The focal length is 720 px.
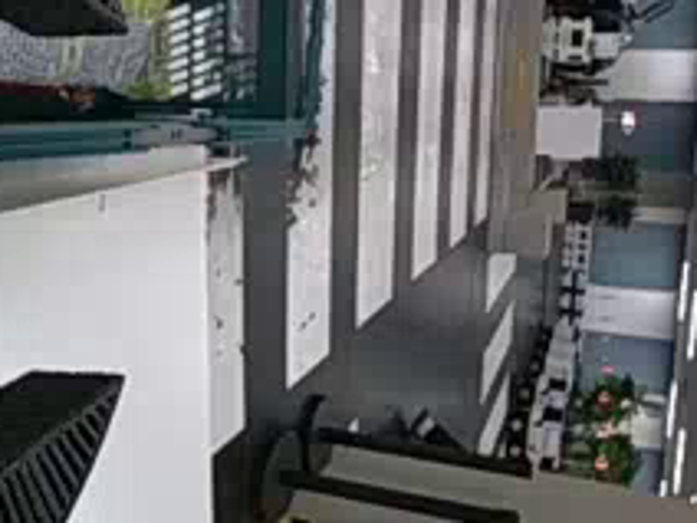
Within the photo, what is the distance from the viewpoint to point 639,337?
583.94 inches

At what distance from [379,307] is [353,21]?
4.871ft

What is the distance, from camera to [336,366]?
3234mm

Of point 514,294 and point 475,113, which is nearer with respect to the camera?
point 475,113

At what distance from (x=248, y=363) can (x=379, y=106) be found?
154.4 cm

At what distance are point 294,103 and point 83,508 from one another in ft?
1.12

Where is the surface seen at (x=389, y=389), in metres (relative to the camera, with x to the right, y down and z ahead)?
(0.235, 0.714, 4.075)

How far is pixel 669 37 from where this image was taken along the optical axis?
44.168 ft

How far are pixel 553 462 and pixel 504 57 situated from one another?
561.8 cm

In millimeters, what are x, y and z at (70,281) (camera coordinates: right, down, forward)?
(-196, 13, 512)

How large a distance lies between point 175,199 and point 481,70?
5346mm

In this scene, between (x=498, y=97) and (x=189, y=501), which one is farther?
(x=498, y=97)

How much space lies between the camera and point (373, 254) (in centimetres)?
352.9

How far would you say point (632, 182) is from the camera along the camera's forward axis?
1427.3 centimetres

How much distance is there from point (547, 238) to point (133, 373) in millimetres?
6509

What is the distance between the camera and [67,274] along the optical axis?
0.51m

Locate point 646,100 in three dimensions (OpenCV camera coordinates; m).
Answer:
(5.958, -3.230, 13.843)

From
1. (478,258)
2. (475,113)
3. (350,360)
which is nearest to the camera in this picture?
(350,360)

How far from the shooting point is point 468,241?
579.9 centimetres

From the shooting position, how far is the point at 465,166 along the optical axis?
540.5 cm

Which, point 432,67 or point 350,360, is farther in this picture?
point 432,67

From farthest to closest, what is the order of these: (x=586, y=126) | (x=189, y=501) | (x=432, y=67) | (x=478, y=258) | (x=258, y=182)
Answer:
(x=586, y=126) → (x=478, y=258) → (x=432, y=67) → (x=258, y=182) → (x=189, y=501)

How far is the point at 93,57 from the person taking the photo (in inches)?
15.08
